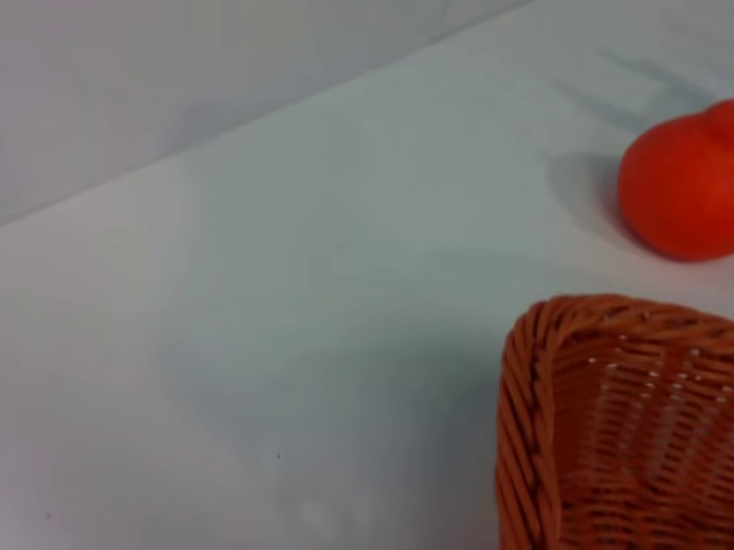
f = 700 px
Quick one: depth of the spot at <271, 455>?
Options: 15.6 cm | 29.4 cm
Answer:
29.4 cm
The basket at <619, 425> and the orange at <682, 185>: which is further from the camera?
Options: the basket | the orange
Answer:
the orange
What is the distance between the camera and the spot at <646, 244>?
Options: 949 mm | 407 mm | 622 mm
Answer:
407 mm
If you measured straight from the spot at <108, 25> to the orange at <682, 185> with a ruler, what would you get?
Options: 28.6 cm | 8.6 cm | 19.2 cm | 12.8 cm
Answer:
28.6 cm
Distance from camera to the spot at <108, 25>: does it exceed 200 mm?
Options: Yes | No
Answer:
Yes
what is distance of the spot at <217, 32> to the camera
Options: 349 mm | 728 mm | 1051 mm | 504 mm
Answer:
349 mm
